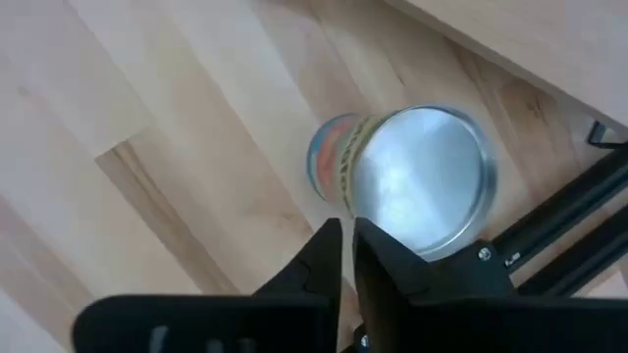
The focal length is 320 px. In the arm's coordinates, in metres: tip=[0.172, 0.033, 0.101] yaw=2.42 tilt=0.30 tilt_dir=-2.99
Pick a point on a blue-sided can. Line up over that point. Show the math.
Blue-sided can: at (406, 179)
Where the gripper would land: (303, 187)
Gap right in the image ~ 0.022 m
Gap up in the image ~ 0.017 m
Image right, in the arm's axes = (cos(yaw), sin(yaw)) = (cos(2.42), sin(2.42)) = (-0.751, 0.661)
Image up, in the arm's axes = (-sin(yaw), cos(yaw)) = (-0.661, -0.751)
Move = gap right * image right + gap up * image up = 0.022 * (-0.751, 0.661) + 0.017 * (-0.661, -0.751) = (-0.028, 0.002) m
Goal = tip + move = (0.172, 0.033) + (-0.028, 0.002) = (0.144, 0.035) m
Length of the move = sqrt((-0.028)**2 + 0.002**2) = 0.028 m
Lined up before the move (within 0.02 m)? 0.028 >= 0.02, so no
